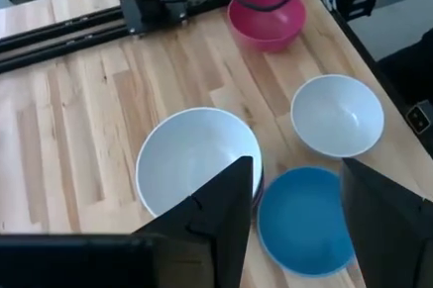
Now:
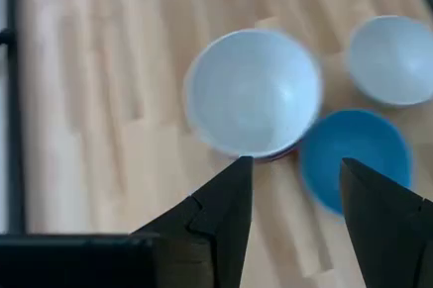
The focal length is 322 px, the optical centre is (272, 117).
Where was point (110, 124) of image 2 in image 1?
[70, 209]
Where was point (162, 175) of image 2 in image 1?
hidden
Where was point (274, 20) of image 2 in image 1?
[225, 89]
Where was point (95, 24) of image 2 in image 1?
[53, 112]
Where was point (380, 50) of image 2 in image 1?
[324, 107]
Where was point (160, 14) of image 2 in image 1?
[116, 95]
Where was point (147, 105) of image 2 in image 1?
[106, 186]
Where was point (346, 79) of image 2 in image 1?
[296, 136]
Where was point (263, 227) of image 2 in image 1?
out of view
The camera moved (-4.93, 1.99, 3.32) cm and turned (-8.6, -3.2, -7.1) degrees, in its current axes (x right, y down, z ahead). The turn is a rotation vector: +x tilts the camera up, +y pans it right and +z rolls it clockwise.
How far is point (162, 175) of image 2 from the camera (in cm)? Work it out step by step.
Match in image 1: hidden, so can't triangulate
Depth by eye ~ 49.2 cm
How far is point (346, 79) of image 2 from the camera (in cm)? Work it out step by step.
Match in image 1: (296, 136)
Lens distortion: small
Corrected for the turn = (296, 136) rotated by (8.6, 3.2, 7.1) degrees = (315, 92)
Shift in x = 315 - 346 = -31 px
Pixels from centre = 315 - 272 = 43 px
Depth = (focal length * move right - pixels from centre * move ahead) / shift = (322 * (-4.93) - 43 * 3.32) / (-31) = (-1587.46 - 142.76) / (-31) = -1730.22 / (-31) = 55.8 cm
